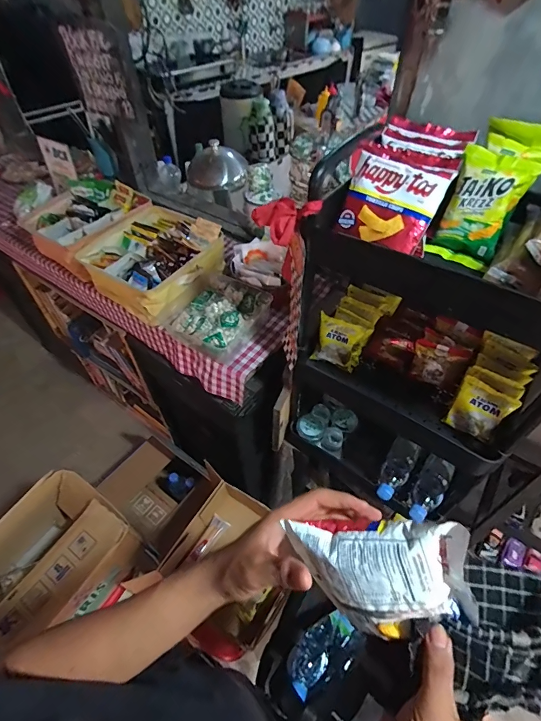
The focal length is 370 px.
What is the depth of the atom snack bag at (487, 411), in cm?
66.3
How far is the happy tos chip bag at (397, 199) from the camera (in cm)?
55.7
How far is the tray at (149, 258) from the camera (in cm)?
96.5
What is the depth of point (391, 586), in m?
0.257
